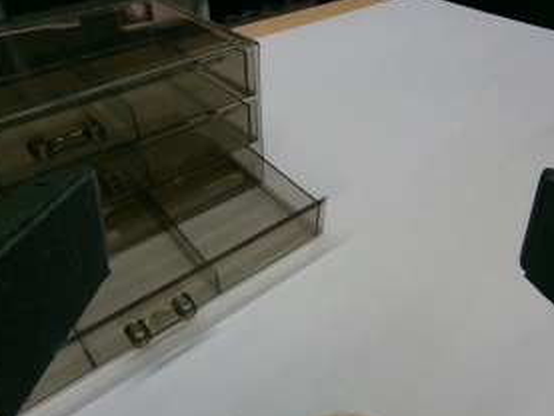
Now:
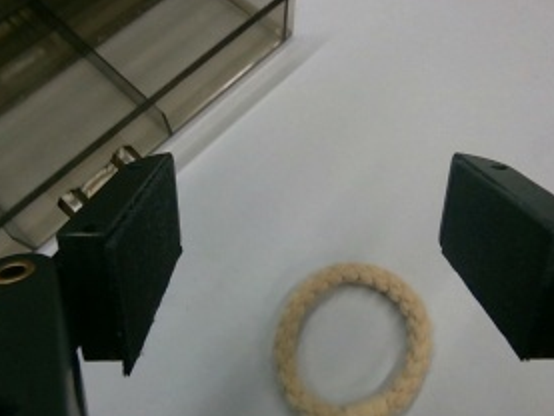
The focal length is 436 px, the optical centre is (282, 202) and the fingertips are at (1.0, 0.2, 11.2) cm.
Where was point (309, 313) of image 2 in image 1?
out of view
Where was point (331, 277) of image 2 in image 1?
out of view
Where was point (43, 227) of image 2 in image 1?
[106, 348]
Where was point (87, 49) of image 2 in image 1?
[170, 224]
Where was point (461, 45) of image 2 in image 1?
[457, 250]
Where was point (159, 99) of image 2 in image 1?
[215, 262]
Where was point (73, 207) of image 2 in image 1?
[136, 334]
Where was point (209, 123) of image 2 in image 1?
[250, 287]
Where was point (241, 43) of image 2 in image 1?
[282, 232]
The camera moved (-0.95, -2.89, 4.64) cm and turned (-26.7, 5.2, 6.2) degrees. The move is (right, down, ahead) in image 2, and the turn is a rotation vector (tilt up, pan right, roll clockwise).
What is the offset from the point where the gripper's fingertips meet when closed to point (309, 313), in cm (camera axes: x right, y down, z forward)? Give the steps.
In image 1: out of view, so can't triangulate
Depth ≈ 16.4 cm
Right of the camera = (x − centre x) × depth ÷ focal length = (309 − 282) × 16.4 ÷ 436 = 1.0 cm
Down from the camera = (y − centre y) × depth ÷ focal length = (313 − 202) × 16.4 ÷ 436 = 4.2 cm
From the fingertips = (right, down, depth) − fingertips = (1.0, 4.2, 16.4) − (1.0, 0.2, 11.2) = (0.0, 4.0, 5.2) cm
Between the fingers? no
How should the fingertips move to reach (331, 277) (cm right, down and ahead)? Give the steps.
In image 1: out of view, so can't triangulate
Depth ≈ 16.5 cm
Right of the camera = (x − centre x) × depth ÷ focal length = (331 − 282) × 16.5 ÷ 436 = 1.9 cm
Down from the camera = (y − centre y) × depth ÷ focal length = (277 − 202) × 16.5 ÷ 436 = 2.8 cm
From the fingertips = (right, down, depth) − fingertips = (1.9, 2.8, 16.5) − (1.0, 0.2, 11.2) = (0.9, 2.6, 5.3) cm
Between the fingers? no
